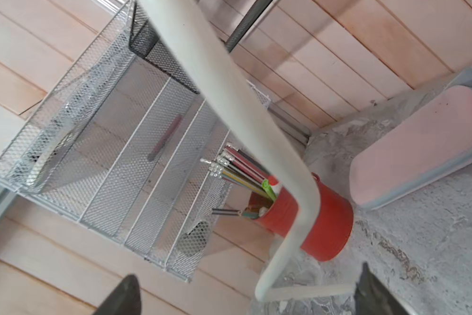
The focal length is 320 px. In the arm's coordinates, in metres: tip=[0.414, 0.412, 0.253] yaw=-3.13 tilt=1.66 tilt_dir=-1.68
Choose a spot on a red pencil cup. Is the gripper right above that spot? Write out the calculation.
Red pencil cup: pixel (331, 222)
Spot straight below the gripper: below the image
Gap right in the image ≈ -0.091 m
Gap up in the image ≈ 0.284 m
Image right, in the arm's axes = (cos(yaw), sin(yaw)) = (cos(-3.13), sin(-3.13)) = (-1.000, -0.012)
Image up, in the arm's axes = (-sin(yaw), cos(yaw)) = (0.012, -1.000)
Move = gap right × image right + gap up × image up = -0.091 × (-1.000, -0.012) + 0.284 × (0.012, -1.000) = (0.094, -0.283) m
New position = tip + move = (0.414, 0.412) + (0.094, -0.283) = (0.508, 0.129) m
Length of the move = √(0.094² + (-0.283)²) = 0.298 m
Lined up (within 0.02 m)? 0.298 ≥ 0.02, so no
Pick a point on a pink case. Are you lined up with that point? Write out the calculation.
Pink case: pixel (425, 146)
Spot straight below the gripper: below the image
Gap right in the image ≈ 0.056 m
Gap up in the image ≈ 0.241 m
Image right, in the arm's axes = (cos(yaw), sin(yaw)) = (cos(-3.13), sin(-3.13)) = (-1.000, -0.012)
Image up, in the arm's axes = (-sin(yaw), cos(yaw)) = (0.012, -1.000)
Move = gap right × image right + gap up × image up = 0.056 × (-1.000, -0.012) + 0.241 × (0.012, -1.000) = (-0.053, -0.242) m
New position = tip + move = (0.414, 0.412) + (-0.053, -0.242) = (0.361, 0.170) m
Length of the move = √((-0.053)² + (-0.242)²) = 0.248 m
Lined up (within 0.02 m)? 0.248 ≥ 0.02, so no
